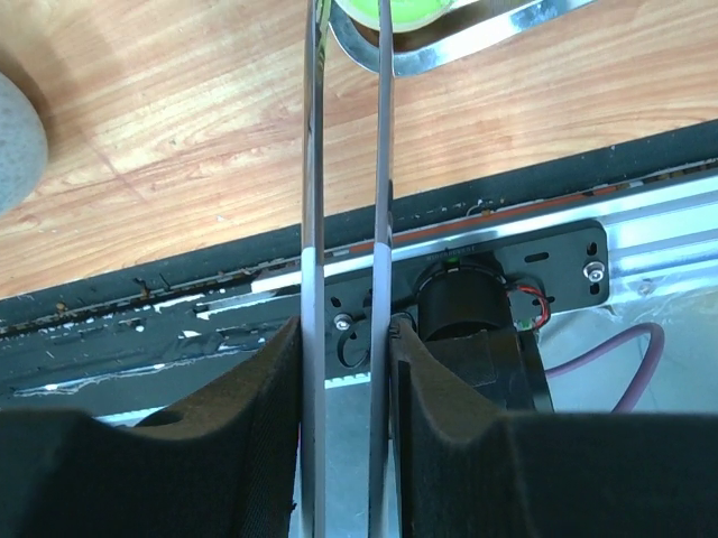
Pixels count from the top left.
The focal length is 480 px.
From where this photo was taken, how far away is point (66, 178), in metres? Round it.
Depth: 0.32 m.

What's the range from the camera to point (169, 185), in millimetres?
321 mm from the camera.

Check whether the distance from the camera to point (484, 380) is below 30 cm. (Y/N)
Y

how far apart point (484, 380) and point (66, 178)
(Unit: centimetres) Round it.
About 30 cm.

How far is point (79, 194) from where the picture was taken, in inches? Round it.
Close to 13 in.

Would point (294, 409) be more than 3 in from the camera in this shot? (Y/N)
Y

